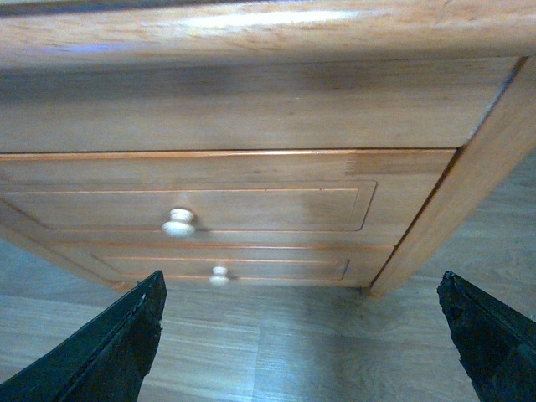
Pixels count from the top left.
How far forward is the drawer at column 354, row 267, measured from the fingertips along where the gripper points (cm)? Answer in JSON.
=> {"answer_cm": 21.2}
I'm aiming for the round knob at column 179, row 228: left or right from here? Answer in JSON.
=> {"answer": "left"}
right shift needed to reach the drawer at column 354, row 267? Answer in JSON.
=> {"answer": true}
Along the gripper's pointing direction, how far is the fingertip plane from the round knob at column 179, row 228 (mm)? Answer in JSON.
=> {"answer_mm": 133}
